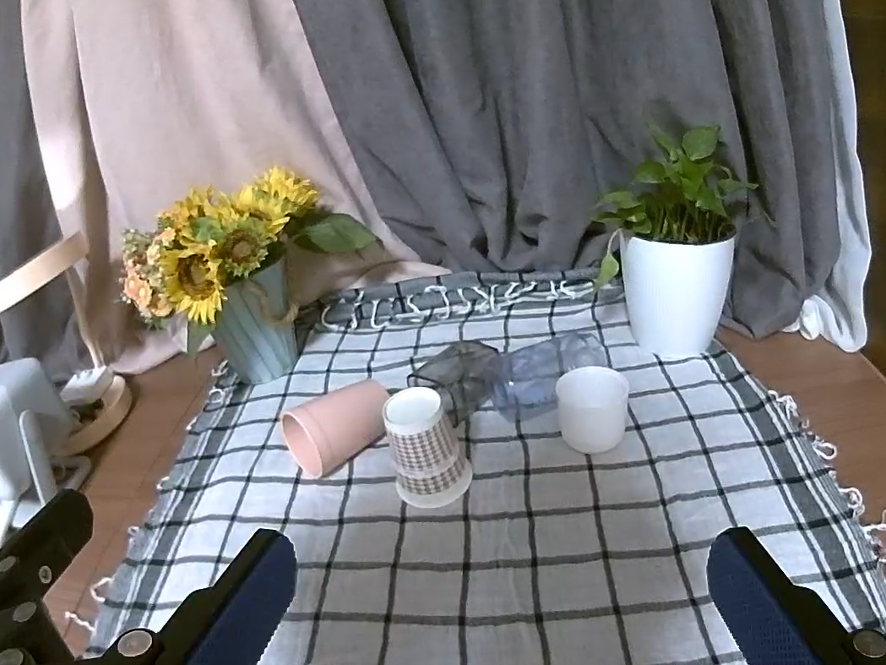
farther from viewpoint the white plant pot vs the checked cloth = the white plant pot
the potted plant at pixel (678, 222) vs the white cup at pixel (594, 394) nearer camera = the white cup
the white cup at pixel (594, 394) span across = 2.4 inches
the pink cup at pixel (331, 428) z distance from camera = 18.8 inches
